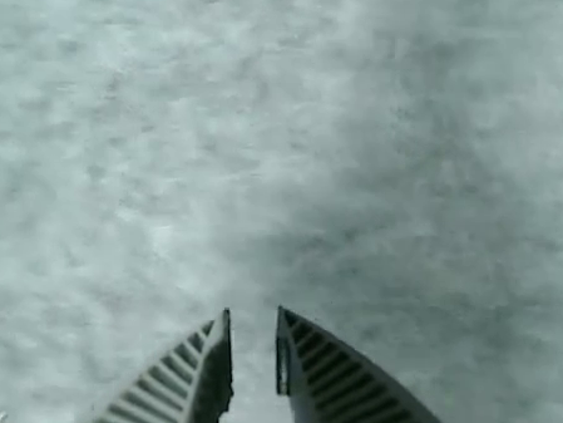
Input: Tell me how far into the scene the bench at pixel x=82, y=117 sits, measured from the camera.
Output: Roughly 0.177 meters.
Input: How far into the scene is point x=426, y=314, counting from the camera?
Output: Roughly 0.163 meters.
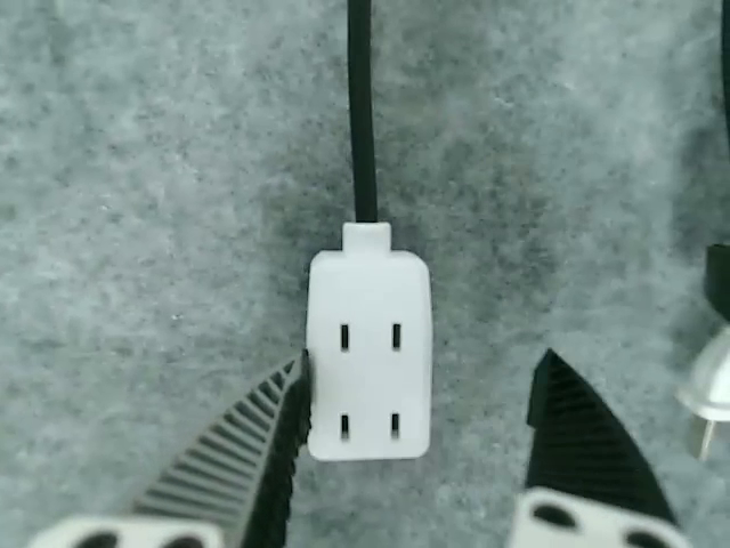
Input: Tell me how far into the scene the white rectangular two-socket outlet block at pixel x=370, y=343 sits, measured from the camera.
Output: Roughly 0.120 meters.
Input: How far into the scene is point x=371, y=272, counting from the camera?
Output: Roughly 0.120 meters.
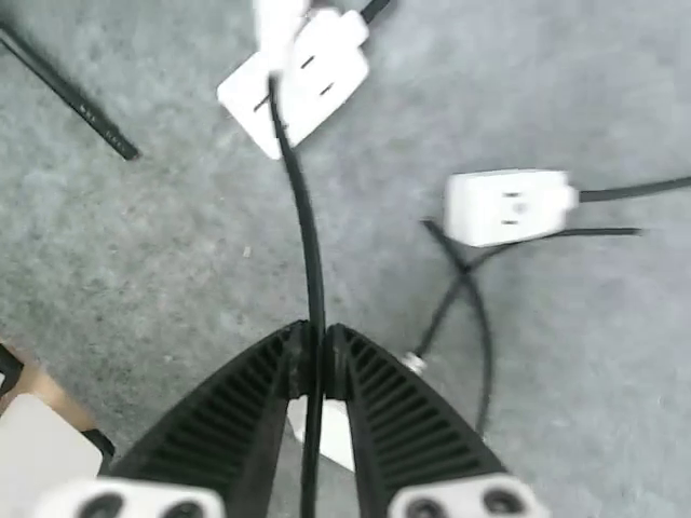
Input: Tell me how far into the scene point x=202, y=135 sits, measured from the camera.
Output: Roughly 0.191 meters.
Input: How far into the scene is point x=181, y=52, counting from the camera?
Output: Roughly 0.180 meters.
